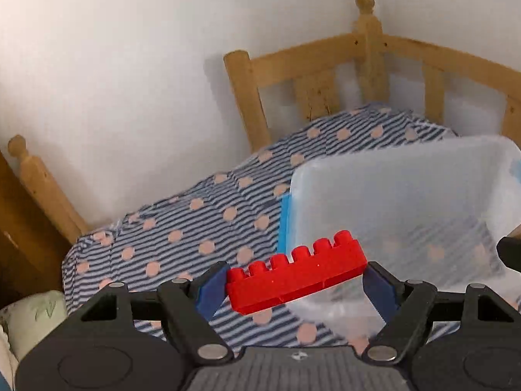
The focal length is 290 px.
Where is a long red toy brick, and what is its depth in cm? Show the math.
Location: (296, 276)
Edge pixels: (228, 296), (362, 251)
Size in pixels = sqrt((362 - 228)^2 + (296 - 251)^2) = 141 px
Actual size ≈ 7.0 cm
Distance from the camera = focal length * actual size / size in pixels = 290 * 7.0 / 141 = 14.4 cm
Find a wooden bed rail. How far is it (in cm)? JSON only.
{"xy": [450, 59], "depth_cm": 37.8}
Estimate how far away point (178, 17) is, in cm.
38.8
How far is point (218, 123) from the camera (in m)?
0.533
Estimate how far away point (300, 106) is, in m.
0.545
